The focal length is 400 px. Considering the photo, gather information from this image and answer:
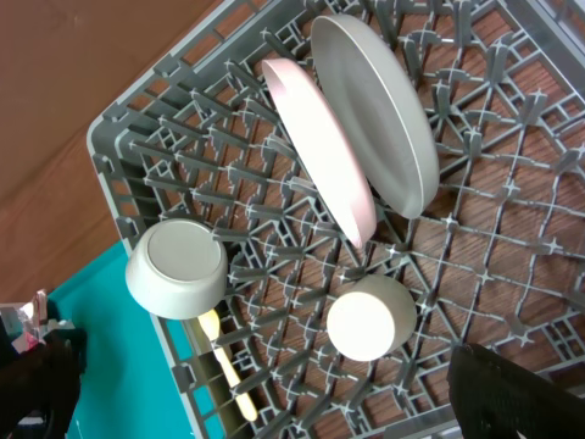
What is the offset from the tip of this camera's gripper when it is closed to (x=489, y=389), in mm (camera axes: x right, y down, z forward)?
(47, 0, -13)

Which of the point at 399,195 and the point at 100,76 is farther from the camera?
the point at 100,76

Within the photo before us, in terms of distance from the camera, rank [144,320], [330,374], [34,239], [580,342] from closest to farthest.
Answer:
1. [580,342]
2. [330,374]
3. [144,320]
4. [34,239]

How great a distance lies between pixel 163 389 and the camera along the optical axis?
1.776 feet

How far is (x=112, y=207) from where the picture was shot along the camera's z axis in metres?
0.471

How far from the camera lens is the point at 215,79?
51.5cm

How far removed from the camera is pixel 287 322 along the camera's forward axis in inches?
18.53

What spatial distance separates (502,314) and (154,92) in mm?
462

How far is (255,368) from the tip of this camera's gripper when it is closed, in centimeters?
41.5

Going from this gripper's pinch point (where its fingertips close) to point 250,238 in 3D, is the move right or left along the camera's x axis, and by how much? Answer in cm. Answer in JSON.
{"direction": "left", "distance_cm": 4.6}

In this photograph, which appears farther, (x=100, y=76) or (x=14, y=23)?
(x=100, y=76)

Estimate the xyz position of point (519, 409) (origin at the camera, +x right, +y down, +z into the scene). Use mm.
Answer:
(40, 34, 73)

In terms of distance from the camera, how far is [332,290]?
45.6cm

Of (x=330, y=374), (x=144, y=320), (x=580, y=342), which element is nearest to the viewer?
(x=580, y=342)

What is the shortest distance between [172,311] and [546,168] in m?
0.391

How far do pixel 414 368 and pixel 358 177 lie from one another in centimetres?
23.6

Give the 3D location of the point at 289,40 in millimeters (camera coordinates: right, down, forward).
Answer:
(-4, -220, 485)

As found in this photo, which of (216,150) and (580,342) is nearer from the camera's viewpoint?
(580,342)

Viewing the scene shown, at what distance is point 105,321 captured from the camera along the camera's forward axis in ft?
1.944

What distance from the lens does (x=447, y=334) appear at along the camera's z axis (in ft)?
1.326

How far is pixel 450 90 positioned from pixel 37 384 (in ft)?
1.430

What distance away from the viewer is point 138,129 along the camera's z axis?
53.2 cm

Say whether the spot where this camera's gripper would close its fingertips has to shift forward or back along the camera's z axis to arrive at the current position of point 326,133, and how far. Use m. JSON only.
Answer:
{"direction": "forward", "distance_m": 0.180}

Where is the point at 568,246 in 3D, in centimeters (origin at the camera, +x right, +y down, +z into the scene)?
(24.6, 2.4, 37.0)

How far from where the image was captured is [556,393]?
70 mm

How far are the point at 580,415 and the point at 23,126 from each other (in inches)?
28.69

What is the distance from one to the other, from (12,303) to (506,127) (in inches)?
30.77
